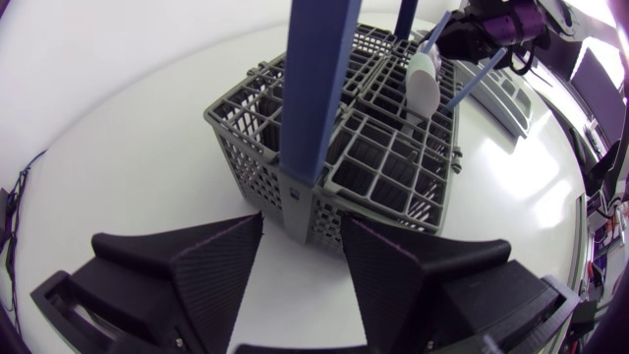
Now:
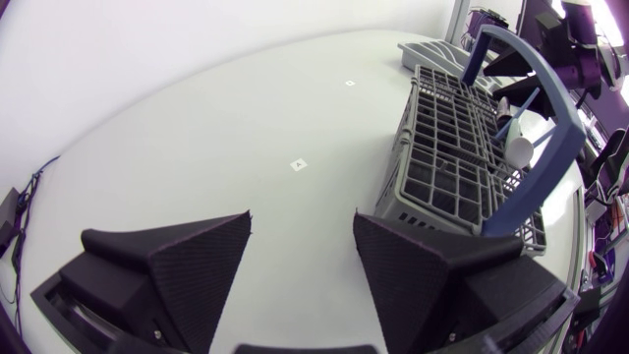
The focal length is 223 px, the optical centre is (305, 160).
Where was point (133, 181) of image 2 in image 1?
[119, 181]
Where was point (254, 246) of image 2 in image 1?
[257, 261]
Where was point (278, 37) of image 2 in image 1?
[279, 17]
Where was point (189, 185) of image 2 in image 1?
[180, 187]
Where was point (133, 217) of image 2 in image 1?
[120, 224]
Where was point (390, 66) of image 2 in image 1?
hidden
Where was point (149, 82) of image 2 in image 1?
[138, 65]
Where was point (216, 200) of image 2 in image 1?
[212, 205]
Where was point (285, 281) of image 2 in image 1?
[294, 301]
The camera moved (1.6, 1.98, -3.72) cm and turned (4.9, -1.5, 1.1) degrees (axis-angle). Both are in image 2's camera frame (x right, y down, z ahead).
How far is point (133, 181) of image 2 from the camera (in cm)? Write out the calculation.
In image 1: (119, 181)
Lens distortion: too large to triangulate
Estimated depth ≈ 26.1 cm
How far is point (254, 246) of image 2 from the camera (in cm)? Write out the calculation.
In image 1: (257, 261)
Lens distortion: too large to triangulate
Estimated depth ≈ 21.5 cm
